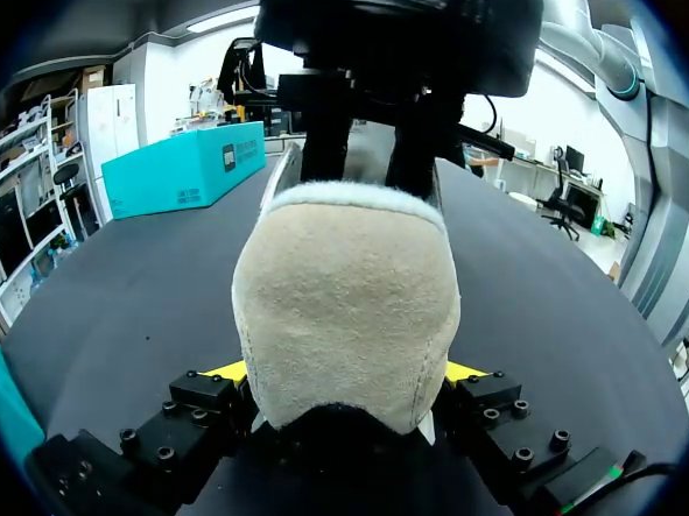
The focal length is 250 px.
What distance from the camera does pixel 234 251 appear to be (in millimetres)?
254

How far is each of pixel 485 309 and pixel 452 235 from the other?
134mm

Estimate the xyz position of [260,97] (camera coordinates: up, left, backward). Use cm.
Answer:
(7.7, 4.0, -9.4)

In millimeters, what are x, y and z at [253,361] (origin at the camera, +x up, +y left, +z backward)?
(-28, 25, -60)

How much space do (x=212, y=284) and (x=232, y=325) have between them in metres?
0.061

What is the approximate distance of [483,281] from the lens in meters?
0.210

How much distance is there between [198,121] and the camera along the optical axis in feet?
8.285

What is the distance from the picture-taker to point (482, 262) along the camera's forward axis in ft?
0.783

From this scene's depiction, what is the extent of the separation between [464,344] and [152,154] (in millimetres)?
527

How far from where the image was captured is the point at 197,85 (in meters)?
2.293

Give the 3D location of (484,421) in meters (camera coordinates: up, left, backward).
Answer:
(-0.046, -0.040, -0.050)

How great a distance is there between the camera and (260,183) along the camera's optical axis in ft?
1.634

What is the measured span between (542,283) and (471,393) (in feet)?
0.760

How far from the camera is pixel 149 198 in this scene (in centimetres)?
36.2

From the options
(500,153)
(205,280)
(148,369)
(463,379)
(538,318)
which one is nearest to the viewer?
(463,379)

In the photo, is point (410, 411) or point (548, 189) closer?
point (410, 411)

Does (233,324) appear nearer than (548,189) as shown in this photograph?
Yes

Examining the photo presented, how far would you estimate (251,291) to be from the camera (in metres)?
0.058

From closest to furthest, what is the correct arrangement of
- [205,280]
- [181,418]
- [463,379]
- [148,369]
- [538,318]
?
[181,418]
[463,379]
[148,369]
[538,318]
[205,280]

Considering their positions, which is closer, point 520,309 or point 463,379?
point 463,379

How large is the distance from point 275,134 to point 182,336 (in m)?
2.760

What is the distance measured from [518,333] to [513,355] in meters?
0.026

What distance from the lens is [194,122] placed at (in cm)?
252.0
